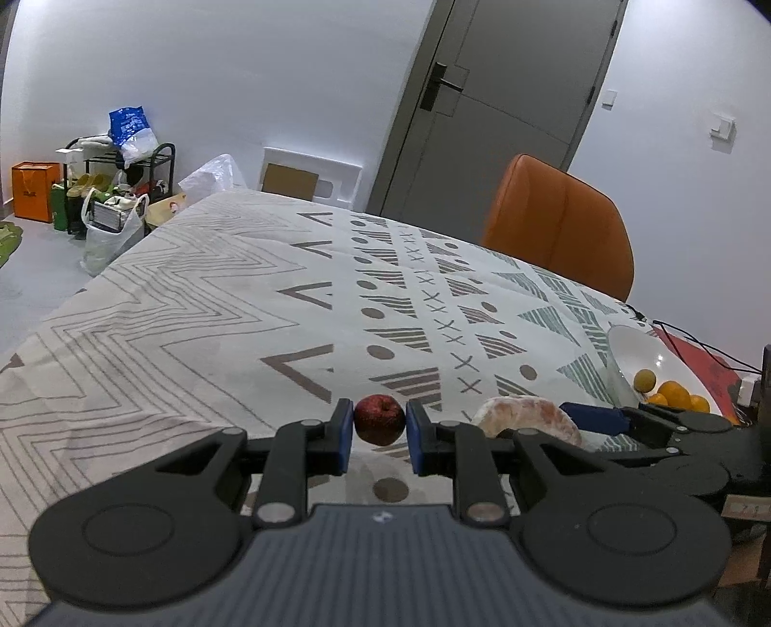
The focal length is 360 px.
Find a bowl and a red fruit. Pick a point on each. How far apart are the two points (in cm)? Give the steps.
Bowl: pixel (635, 351), depth ≈ 34.1 cm
Red fruit: pixel (378, 414), depth ≈ 13.3 cm
Difference in the image plane ≈ 29.7 cm
Depth difference = 34.1 − 13.3 = 20.8 cm
Distance = √(difference in the image plane² + depth difference²) = √(29.7² + 20.8²) = 36.3 cm
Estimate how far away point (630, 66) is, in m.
1.015
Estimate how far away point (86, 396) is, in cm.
14.0
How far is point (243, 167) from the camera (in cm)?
148.4
